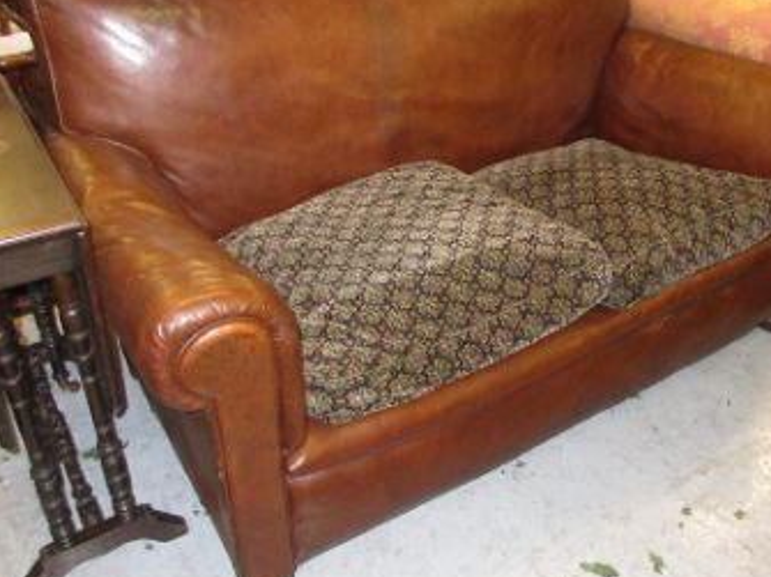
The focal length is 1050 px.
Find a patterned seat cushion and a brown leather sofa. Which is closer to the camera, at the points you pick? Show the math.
Patterned seat cushion: at (415, 283), depth ≈ 182.5 cm
Brown leather sofa: at (350, 109), depth ≈ 213.8 cm
Depths: 182.5 < 213.8
Closer to the camera: patterned seat cushion
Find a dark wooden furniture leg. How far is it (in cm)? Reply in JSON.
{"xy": [109, 458], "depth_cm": 184.0}
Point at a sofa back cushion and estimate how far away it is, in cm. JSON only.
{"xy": [332, 54], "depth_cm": 207.5}
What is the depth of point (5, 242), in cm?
152.2
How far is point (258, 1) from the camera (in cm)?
199.4
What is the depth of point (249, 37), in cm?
197.5
